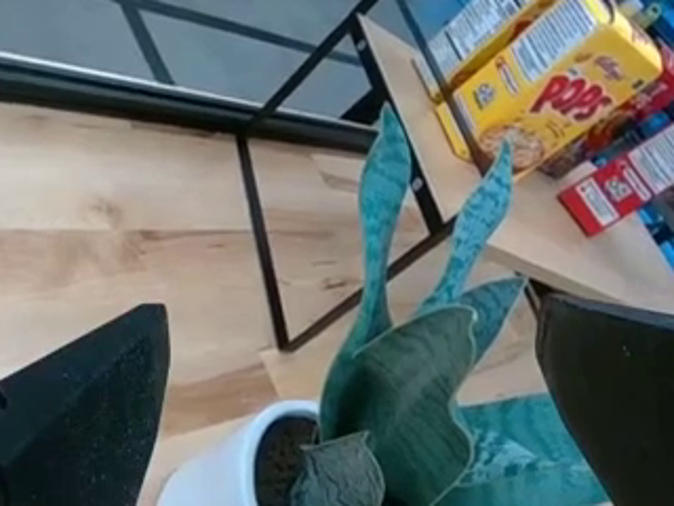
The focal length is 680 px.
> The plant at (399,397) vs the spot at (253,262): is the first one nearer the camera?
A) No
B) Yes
B) Yes
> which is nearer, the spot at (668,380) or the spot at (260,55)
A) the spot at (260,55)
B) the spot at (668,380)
B) the spot at (668,380)
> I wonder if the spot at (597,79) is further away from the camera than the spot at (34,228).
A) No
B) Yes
B) Yes
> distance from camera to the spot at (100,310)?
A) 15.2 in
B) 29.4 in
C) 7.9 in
A) 15.2 in
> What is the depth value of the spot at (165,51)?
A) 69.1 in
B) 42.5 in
A) 69.1 in
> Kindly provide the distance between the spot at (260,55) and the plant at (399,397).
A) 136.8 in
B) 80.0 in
B) 80.0 in
